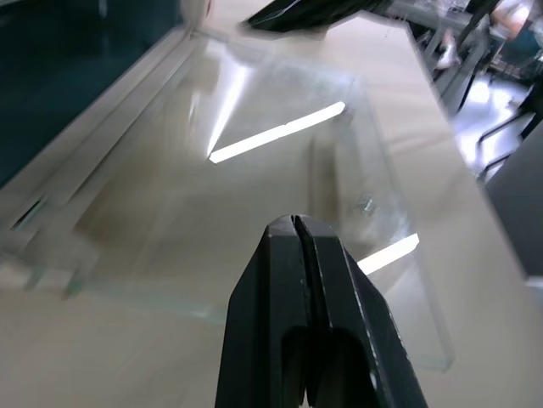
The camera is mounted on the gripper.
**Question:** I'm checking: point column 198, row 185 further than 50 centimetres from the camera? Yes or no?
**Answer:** No

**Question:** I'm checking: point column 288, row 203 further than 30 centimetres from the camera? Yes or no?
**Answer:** No

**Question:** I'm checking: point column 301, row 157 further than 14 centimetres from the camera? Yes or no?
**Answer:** Yes

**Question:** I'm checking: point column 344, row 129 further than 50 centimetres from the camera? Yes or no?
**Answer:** No

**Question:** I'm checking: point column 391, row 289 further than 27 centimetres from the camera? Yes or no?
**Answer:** No

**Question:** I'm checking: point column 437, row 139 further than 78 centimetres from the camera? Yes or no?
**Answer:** No

